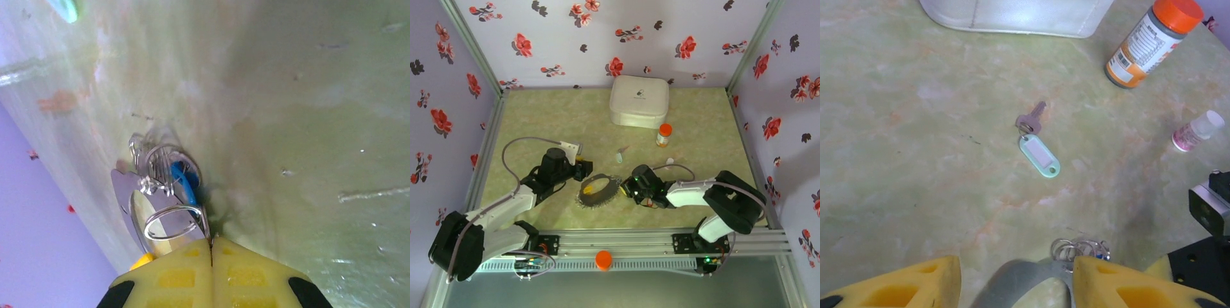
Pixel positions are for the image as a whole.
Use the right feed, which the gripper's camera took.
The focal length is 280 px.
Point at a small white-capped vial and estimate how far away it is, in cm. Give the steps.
Position in the image: (1197, 132)
Opposite edges: (1192, 121), (1203, 140)
Size in the image = √((1203 − 1192)² + (140 − 121)²) = 22 px
Physical size ≈ 2.7 cm
Distance from the camera = focal length × physical size / size in the image = 280 × 2.7 / 22 = 34.4 cm
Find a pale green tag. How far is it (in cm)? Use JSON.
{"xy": [1039, 154], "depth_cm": 26.7}
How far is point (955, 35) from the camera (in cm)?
31.3
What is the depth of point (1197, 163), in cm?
35.0
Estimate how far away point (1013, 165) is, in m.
0.256
